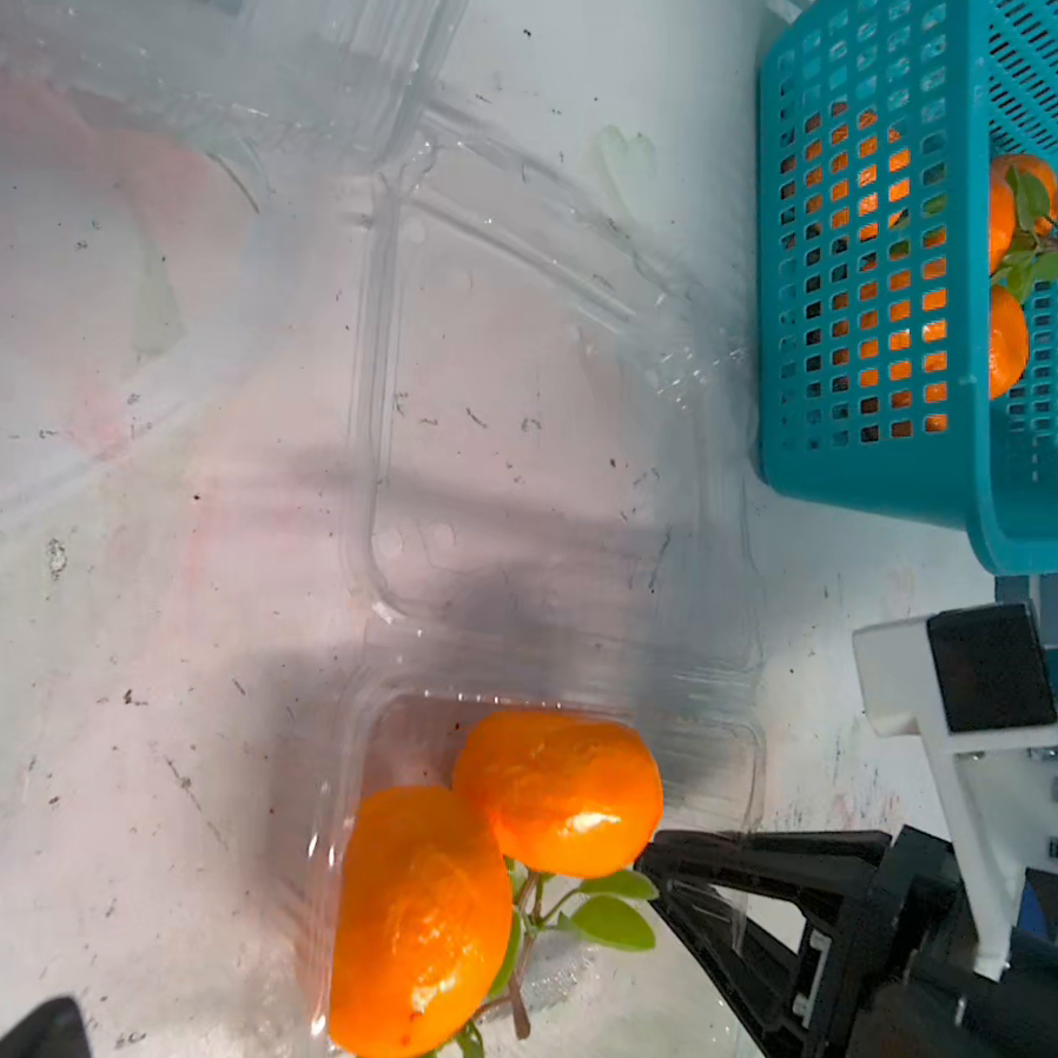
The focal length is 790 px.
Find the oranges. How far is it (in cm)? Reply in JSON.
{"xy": [475, 875], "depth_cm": 19.9}
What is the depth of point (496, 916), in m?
0.202
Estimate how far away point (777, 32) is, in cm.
38.4
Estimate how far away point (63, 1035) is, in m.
0.088
